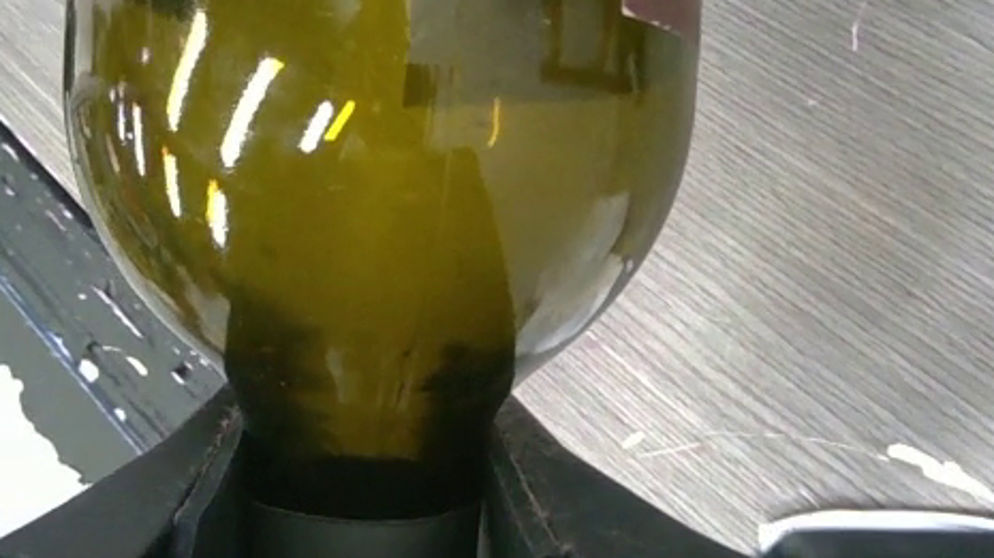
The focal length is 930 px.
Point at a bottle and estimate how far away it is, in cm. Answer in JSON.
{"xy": [383, 22], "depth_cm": 7.9}
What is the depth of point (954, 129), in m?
0.263
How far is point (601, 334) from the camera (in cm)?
32.0
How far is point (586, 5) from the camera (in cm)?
8.3
